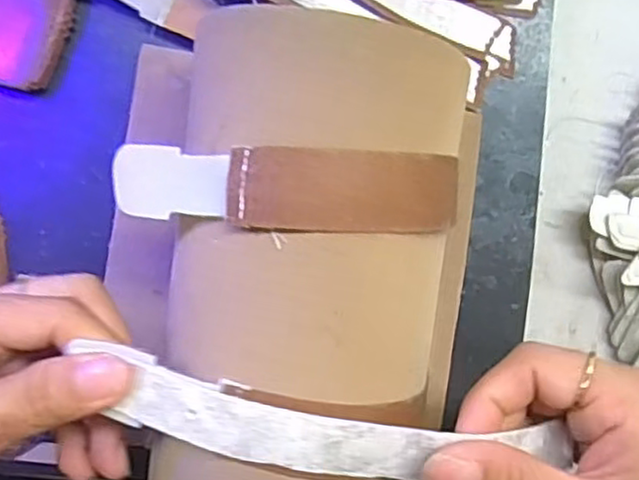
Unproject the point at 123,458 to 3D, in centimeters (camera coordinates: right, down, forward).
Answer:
(-7.0, 8.0, 25.6)

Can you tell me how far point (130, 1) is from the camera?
316mm

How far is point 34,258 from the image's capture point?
333 millimetres

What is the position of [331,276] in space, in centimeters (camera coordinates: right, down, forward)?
(0.4, 1.1, 21.0)

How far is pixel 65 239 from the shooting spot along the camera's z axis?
33.3 cm

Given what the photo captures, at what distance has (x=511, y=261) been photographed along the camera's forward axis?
341mm

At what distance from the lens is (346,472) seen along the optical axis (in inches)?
8.43

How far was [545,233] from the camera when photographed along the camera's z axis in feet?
1.193

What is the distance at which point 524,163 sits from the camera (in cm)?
33.9

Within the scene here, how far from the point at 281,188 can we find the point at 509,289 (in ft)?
0.581

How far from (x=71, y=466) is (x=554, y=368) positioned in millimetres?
176

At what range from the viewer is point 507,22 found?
333 mm

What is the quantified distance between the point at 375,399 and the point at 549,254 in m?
0.188

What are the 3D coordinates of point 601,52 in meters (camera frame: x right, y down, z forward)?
(0.154, -0.102, 0.362)

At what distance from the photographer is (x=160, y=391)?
22.2cm
